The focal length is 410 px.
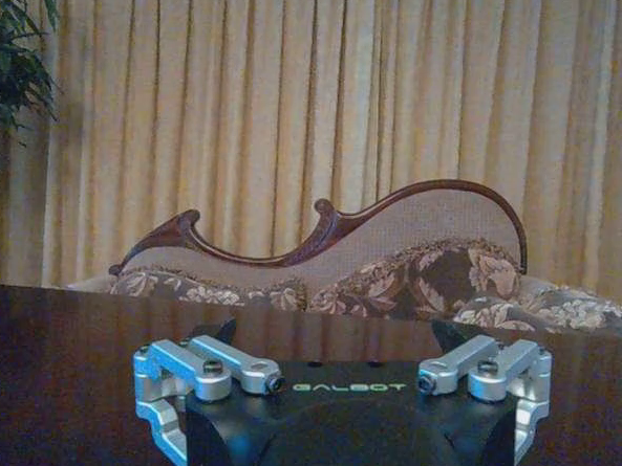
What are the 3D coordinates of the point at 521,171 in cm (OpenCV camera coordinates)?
(107.9, -31.7, 208.1)

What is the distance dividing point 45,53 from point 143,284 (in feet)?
5.63

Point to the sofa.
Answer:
(330, 281)

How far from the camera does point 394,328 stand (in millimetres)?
456

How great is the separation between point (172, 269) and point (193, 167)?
89.6 cm

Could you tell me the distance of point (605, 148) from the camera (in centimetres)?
200.7

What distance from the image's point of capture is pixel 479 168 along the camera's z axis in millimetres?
2120

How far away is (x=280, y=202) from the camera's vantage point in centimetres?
222.2

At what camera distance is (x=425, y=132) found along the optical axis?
7.067 ft

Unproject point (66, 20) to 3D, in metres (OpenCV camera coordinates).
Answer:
(-1.370, -1.195, 2.291)

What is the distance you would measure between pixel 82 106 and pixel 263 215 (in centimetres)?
121.3

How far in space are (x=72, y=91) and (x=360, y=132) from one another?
1638 mm

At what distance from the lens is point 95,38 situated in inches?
90.16

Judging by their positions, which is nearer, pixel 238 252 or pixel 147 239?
pixel 147 239

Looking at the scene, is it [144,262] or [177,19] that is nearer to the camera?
[144,262]

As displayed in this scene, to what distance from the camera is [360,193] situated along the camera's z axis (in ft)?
6.97

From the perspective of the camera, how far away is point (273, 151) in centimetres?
220.0
